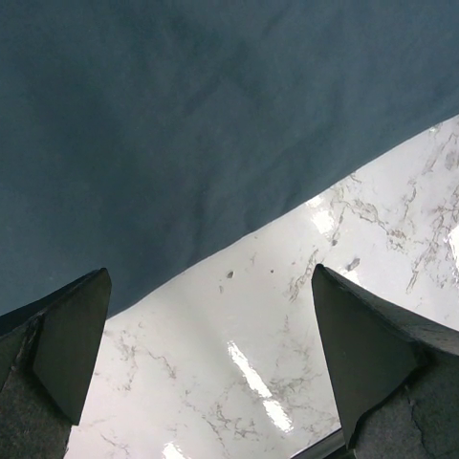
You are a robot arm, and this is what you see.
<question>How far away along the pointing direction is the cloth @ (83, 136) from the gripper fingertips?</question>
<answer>78 mm</answer>
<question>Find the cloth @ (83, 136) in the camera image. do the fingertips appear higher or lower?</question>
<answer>lower</answer>
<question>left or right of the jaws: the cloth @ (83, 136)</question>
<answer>left</answer>
